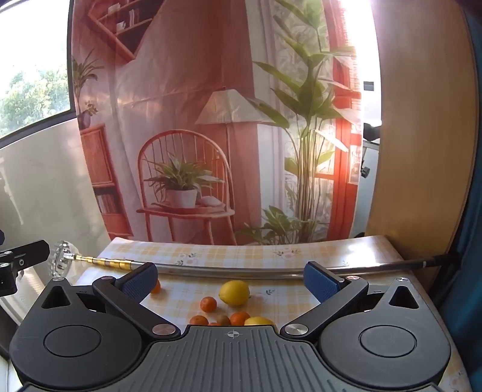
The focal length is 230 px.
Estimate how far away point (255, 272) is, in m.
0.503
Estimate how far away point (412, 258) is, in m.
0.517
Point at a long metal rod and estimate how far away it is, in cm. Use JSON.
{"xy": [253, 274], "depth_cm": 50.4}
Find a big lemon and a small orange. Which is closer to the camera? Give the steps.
Big lemon: pixel (235, 292), depth ~ 43.1 cm
Small orange: pixel (238, 317), depth ~ 38.6 cm
Comparison: 38.6 < 43.1
Closer to the camera: small orange
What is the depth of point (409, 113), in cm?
41.9
